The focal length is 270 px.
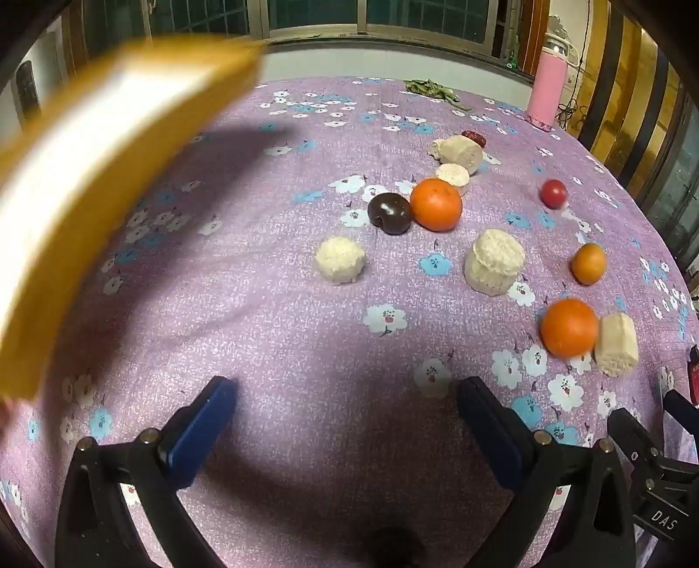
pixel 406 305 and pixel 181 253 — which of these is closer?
pixel 406 305

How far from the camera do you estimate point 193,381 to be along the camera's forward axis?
0.358 feet

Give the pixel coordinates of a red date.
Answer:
(475,137)

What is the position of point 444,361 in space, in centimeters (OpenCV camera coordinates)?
(4.5, 2.8, 11.6)

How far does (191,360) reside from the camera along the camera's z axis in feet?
0.377

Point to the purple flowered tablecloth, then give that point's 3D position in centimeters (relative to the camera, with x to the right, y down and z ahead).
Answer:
[284, 328], at (-2.9, 1.3, 12.5)

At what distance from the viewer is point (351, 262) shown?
128 millimetres

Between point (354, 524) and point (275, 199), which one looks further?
point (275, 199)

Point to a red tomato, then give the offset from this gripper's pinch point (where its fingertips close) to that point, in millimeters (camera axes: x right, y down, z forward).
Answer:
(552, 193), offset (192, -134, 48)

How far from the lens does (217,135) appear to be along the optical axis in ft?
0.888

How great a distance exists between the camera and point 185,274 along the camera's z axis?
14.5 cm

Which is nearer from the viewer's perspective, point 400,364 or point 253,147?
point 400,364

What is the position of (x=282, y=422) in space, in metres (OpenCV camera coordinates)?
(-0.026, 0.051, 0.101)

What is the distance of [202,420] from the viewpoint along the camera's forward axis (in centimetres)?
7.6

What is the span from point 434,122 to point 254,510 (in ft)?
1.339

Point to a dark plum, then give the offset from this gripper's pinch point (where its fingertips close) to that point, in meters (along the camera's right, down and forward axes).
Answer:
(390, 214), offset (0.027, -0.085, 0.020)

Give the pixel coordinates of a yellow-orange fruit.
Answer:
(589, 263)

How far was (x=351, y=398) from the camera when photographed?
0.107m

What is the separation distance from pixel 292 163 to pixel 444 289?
16.9cm

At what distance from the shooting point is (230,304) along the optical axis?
0.133 metres

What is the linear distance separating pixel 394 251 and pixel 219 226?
119mm

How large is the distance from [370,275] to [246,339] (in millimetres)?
72
